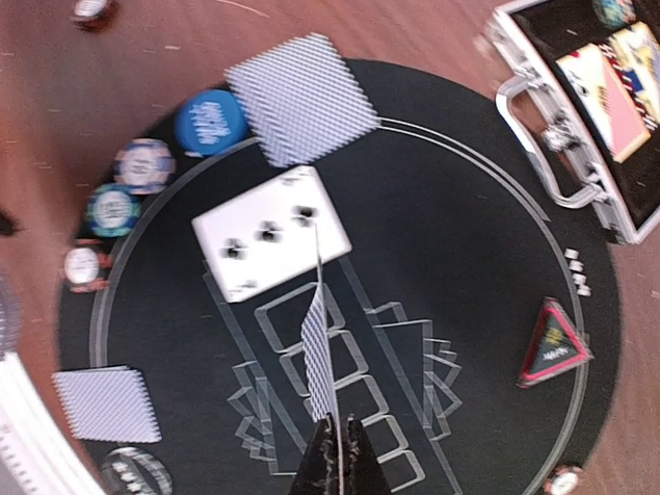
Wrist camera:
(1) Camera distance of the red triangle marker near (553, 346)?
Solution: Approximately 220 mm.
(2) what is distance of the surface at (463, 47) to the camera
Solution: Maybe 231 mm.
(3) Camera-to-surface at (134, 301) range?
Solution: Somewhere near 227 mm.
(4) is the surface at (600, 444) closer than 150 mm to the camera
Solution: no
(5) the depth at the surface at (242, 42)?
Solution: It's 231 mm away.
(6) Using depth, how far is the red triangle marker near (553, 346) from the surface at (134, 301)?
Solution: Somewhere around 310 mm.
(7) Estimate depth: the surface at (471, 281).
Solution: 227 mm.
(8) Estimate the distance that separates the surface at (385, 166) and the surface at (242, 42).
Solution: I'd say 145 mm.
